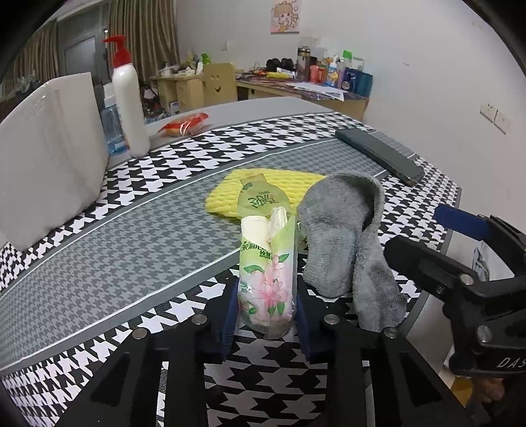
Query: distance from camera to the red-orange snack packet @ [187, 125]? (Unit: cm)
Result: approx. 27.1 cm
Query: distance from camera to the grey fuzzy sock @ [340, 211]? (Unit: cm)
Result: approx. 12.4 cm
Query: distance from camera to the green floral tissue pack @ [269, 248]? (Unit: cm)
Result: approx. 11.4 cm
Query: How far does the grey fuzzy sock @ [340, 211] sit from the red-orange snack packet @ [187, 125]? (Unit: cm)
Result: approx. 27.0 cm
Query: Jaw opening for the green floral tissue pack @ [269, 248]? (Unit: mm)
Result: approx. 33 mm
